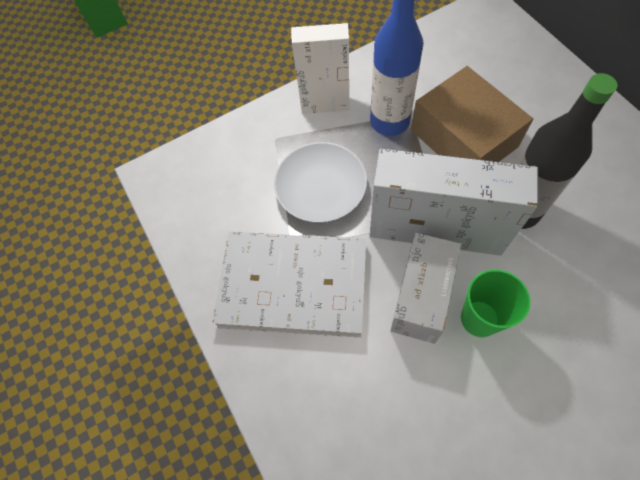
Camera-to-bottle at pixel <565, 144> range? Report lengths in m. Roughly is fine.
It's 0.62 metres away.
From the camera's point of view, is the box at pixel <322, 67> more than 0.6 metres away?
yes
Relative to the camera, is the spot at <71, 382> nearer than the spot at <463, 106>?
no
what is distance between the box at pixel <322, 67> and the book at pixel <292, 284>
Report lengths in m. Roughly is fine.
Just about 0.37 metres.
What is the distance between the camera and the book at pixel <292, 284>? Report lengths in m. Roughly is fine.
The camera is 0.76 metres from the book at pixel <292, 284>.
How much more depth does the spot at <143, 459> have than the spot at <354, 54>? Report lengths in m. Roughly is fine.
Just about 0.36 metres.
